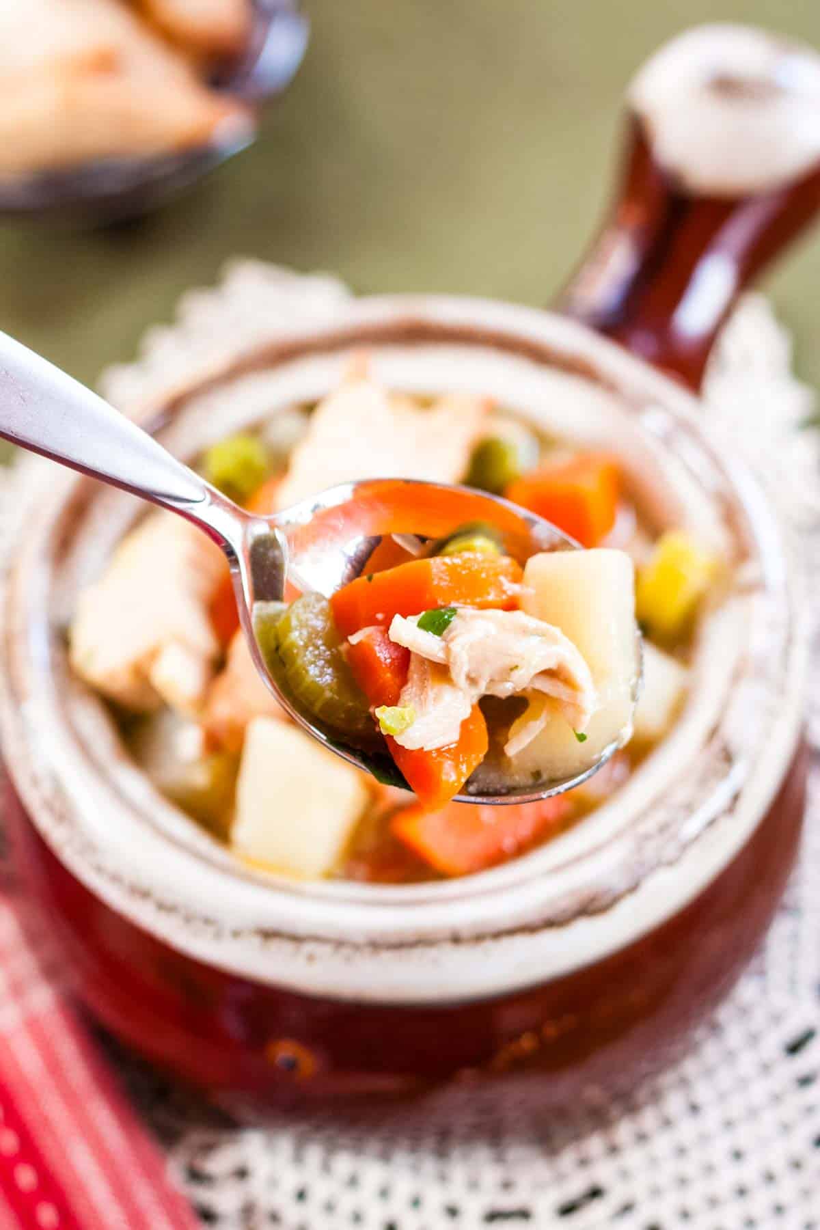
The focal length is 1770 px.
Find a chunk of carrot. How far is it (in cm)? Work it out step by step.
Pixel: (427, 590)
Edges: (331, 607), (520, 572)
Apparent size = √((520 − 331)² + (607 − 572)²) = 192 px
Actual size ≈ 2.2 cm
Depth = focal length × actual size ÷ apparent size = 1770 × 2.2 ÷ 192 = 20.3 cm
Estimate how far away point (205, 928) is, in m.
0.21
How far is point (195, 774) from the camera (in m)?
0.23
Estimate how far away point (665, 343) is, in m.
0.28
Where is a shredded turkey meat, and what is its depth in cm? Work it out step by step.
Pixel: (490, 674)
Edges: (407, 676), (592, 676)
Apparent size = 592 − 407 = 185 px
Actual size ≈ 2.0 cm
Depth = focal length × actual size ÷ apparent size = 1770 × 2.0 ÷ 185 = 19.1 cm
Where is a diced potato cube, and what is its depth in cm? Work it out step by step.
Pixel: (601, 644)
Edges: (577, 771), (592, 553)
Apparent size = √((592 − 577)² + (771 − 553)²) = 219 px
Actual size ≈ 2.5 cm
Depth = focal length × actual size ÷ apparent size = 1770 × 2.5 ÷ 219 = 20.2 cm
